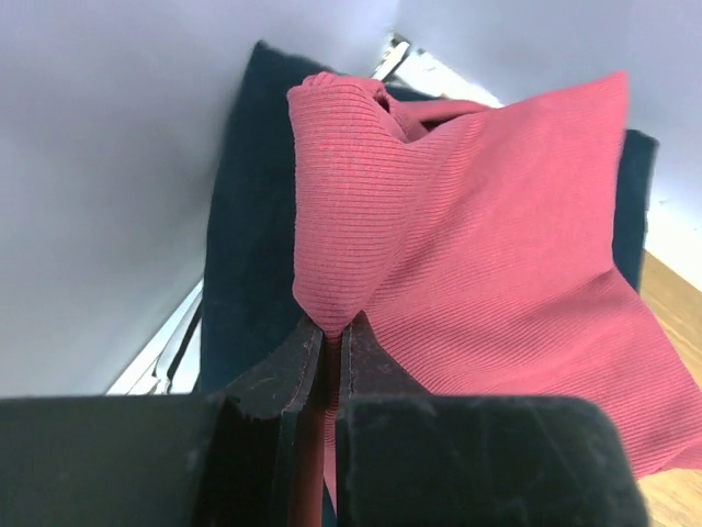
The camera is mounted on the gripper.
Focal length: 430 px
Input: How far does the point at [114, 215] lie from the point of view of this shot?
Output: ~17 cm
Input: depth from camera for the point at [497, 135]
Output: ~18 cm
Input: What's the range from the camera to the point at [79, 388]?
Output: ~24 cm
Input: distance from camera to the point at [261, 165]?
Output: ~19 cm
